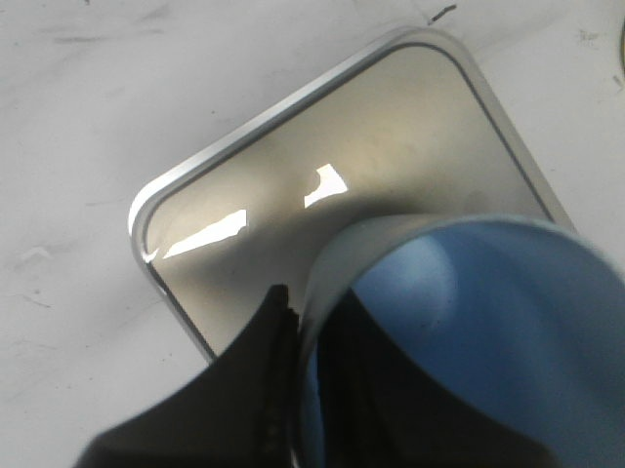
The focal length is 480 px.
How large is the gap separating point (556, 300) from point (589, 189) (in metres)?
0.100

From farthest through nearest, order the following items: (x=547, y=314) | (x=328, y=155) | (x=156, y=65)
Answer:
(x=156, y=65)
(x=328, y=155)
(x=547, y=314)

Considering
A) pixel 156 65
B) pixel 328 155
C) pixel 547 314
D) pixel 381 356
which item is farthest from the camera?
pixel 156 65

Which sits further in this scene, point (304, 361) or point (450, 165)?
point (450, 165)

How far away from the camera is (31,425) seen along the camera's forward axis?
20.6 cm

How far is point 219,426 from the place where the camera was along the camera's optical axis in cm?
6.2

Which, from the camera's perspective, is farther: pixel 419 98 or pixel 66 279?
pixel 66 279

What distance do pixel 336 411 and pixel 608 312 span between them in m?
0.084

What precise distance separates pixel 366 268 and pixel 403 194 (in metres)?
0.042

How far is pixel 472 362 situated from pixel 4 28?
225 millimetres

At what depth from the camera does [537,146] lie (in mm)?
218

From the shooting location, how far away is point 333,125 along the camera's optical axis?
17.1 centimetres

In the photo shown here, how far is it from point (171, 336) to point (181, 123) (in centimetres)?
9.2

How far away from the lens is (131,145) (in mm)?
203

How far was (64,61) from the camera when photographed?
20.0 centimetres

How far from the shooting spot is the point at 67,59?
0.200m

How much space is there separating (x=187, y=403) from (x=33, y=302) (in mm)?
167

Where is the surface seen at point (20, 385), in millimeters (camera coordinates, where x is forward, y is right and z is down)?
(204, -124, 74)

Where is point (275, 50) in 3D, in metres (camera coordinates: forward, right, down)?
(0.205, -0.016, -0.069)

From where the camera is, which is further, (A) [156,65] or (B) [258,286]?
(A) [156,65]

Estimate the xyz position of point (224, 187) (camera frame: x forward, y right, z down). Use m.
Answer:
(0.169, -0.031, -0.009)

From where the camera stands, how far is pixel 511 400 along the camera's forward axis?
5.99 inches

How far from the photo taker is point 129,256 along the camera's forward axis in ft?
0.675
